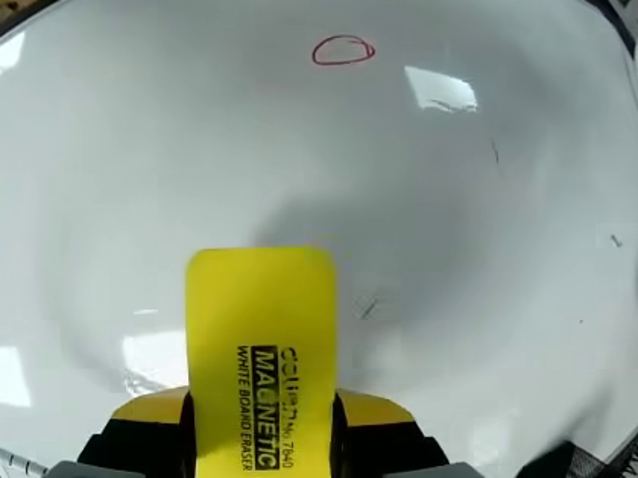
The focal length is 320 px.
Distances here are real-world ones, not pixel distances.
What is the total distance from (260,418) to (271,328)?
0.090ft

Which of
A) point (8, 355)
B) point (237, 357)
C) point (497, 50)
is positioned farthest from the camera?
point (497, 50)

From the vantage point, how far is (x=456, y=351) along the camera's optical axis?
169 millimetres

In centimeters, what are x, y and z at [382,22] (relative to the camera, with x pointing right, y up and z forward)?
(5.1, 15.1, 18.4)

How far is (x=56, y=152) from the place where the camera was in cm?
15.5

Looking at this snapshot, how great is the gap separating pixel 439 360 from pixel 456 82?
0.176m

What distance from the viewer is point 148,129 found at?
163 millimetres

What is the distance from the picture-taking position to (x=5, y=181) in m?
0.148

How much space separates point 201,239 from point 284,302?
8.9 cm

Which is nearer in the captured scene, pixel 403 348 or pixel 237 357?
pixel 237 357

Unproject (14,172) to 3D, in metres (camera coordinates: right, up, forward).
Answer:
(-0.216, 0.054, 0.149)

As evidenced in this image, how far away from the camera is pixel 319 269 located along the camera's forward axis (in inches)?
3.71

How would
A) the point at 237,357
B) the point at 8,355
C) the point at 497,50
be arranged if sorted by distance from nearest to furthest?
the point at 237,357 < the point at 8,355 < the point at 497,50

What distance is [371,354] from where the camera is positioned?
16.4 cm

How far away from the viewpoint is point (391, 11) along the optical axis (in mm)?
187

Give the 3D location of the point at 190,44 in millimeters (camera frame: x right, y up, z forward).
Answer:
(-78, 130, 170)

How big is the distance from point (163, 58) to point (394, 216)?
0.574 ft

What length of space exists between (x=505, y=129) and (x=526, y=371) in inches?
6.38

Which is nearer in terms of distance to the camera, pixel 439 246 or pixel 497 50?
pixel 439 246

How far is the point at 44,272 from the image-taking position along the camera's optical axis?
0.147 m

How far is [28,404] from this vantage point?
13.5cm

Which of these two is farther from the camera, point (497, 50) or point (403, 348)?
point (497, 50)

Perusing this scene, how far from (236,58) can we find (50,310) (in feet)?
0.656
